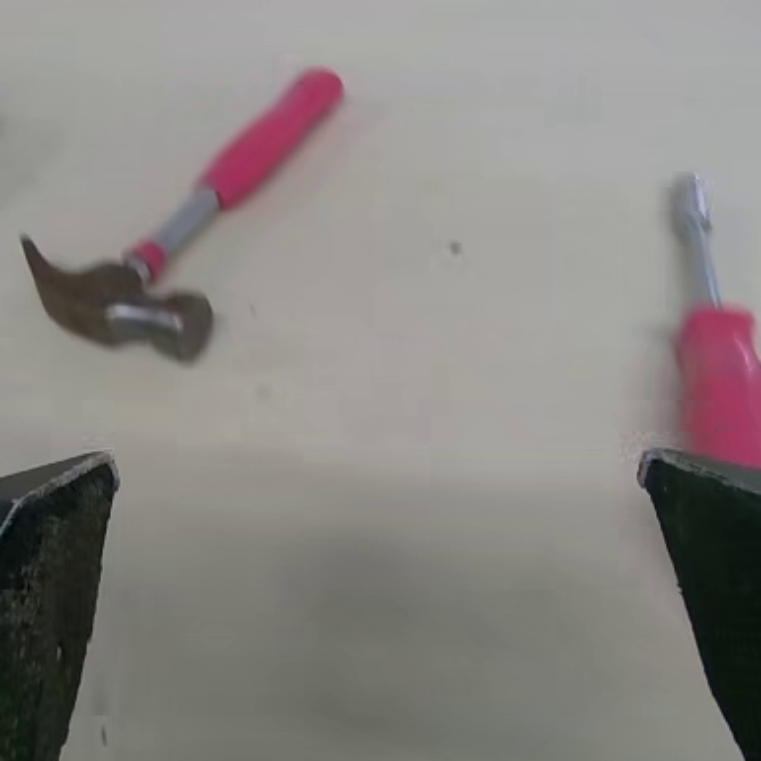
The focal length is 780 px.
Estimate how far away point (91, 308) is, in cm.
23.0
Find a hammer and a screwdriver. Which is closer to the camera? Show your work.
Hammer: pixel (99, 302), depth: about 23.0 cm
Screwdriver: pixel (734, 422), depth: about 17.8 cm
Comparison: 17.8 < 23.0
Answer: screwdriver
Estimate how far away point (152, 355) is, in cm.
22.4
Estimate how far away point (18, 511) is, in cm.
7.3
